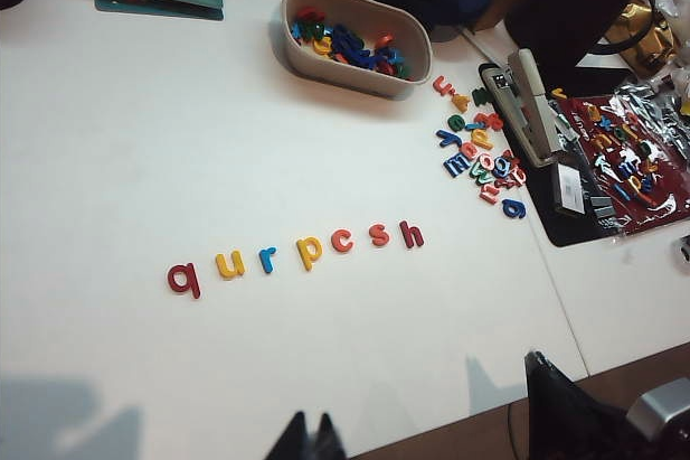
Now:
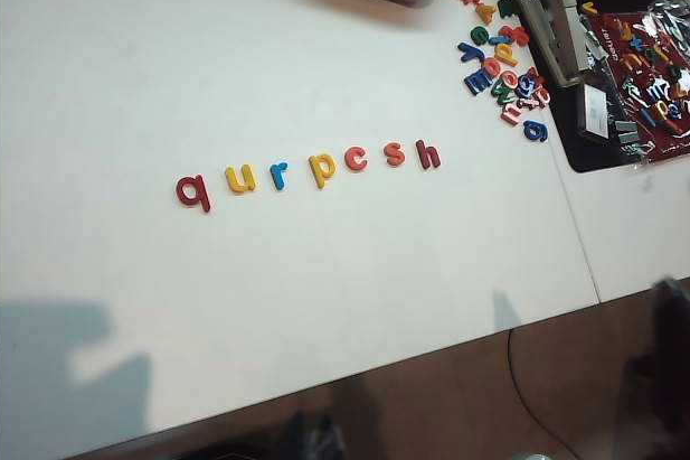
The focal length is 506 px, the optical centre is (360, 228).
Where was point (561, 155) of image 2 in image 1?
[541, 230]
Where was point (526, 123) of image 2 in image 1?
[504, 202]
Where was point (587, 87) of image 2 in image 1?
[561, 167]
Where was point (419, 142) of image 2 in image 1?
[403, 223]
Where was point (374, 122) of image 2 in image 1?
[359, 206]
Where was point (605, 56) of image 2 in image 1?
[576, 137]
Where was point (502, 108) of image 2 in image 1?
[481, 188]
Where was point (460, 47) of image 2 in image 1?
[438, 134]
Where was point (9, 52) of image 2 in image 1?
[14, 153]
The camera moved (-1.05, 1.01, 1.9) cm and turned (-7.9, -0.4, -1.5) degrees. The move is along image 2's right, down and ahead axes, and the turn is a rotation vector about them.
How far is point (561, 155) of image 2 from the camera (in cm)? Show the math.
Same point in image 1: (541, 230)
Lens distortion: small
Corrected for the turn = (541, 230) rotated by (7.9, 0.4, 1.5) degrees = (547, 165)
Parallax in x = 547 - 561 = -14 px
Pixels from centre = 547 - 360 = 187 px
Depth = (focal length × move right - pixels from centre × move ahead) / parallax = (506 × (-1.05) - 187 × 1.9) / (-14) = (-531.3 - 355.3) / (-14) = -886.6 / (-14) = 63.3 cm
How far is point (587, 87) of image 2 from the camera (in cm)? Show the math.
Same point in image 1: (561, 167)
Lens distortion: small
Corrected for the turn = (561, 167) rotated by (7.9, 0.4, 1.5) degrees = (573, 100)
Parallax in x = 573 - 587 = -14 px
Pixels from centre = 573 - 360 = 213 px
Depth = (focal length × move right - pixels from centre × move ahead) / parallax = (506 × (-1.05) - 213 × 1.9) / (-14) = (-531.3 - 404.7) / (-14) = -936 / (-14) = 66.9 cm
